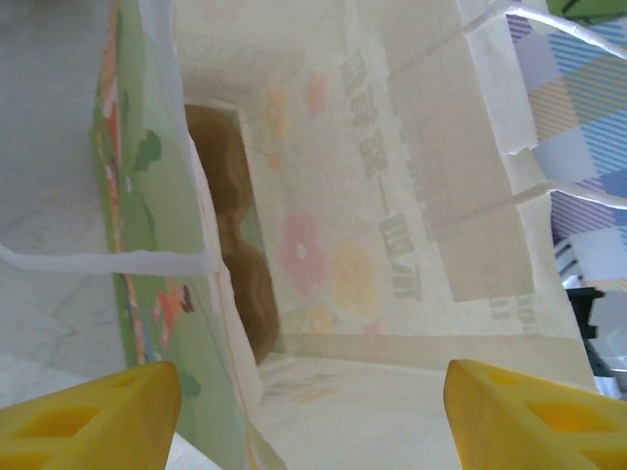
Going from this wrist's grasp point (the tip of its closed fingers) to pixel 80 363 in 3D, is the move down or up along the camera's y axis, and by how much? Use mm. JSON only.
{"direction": "down", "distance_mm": 56}

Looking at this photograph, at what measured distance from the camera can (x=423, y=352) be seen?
0.207 m

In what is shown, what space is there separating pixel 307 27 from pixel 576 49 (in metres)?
0.583

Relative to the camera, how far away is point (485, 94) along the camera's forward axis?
0.157m

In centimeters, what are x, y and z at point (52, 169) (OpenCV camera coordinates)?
(-19.3, -5.0, 28.7)

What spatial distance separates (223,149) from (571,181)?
621 millimetres

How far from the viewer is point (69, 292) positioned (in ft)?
0.913

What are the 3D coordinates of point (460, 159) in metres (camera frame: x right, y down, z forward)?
(0.067, -0.034, 0.169)

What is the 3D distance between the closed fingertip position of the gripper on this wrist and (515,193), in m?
0.115

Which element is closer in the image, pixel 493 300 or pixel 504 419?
pixel 504 419

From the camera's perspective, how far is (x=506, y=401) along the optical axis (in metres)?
0.068

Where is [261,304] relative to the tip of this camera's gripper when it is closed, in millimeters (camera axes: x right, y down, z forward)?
(-39, 20, 220)

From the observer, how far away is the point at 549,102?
64.7 cm

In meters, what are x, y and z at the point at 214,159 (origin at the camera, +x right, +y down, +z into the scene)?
(-0.079, -0.065, 0.325)

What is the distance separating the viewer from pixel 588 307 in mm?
383

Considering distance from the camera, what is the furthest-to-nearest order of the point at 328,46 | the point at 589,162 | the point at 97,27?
the point at 589,162 → the point at 97,27 → the point at 328,46

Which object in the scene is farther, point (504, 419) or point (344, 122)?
point (344, 122)

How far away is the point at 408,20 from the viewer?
0.586 feet

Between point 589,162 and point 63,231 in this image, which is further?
point 589,162

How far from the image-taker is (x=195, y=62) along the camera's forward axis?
254 mm

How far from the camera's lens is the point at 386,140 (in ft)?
0.659

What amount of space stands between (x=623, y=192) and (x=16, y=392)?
0.796m

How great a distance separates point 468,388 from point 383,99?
0.156 metres

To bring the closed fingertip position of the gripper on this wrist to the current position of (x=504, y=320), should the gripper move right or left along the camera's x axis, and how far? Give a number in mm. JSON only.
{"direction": "right", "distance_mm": 85}

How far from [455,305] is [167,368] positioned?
0.143 meters

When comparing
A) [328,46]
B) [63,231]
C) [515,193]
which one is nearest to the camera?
[515,193]

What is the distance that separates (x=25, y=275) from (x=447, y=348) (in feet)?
0.916
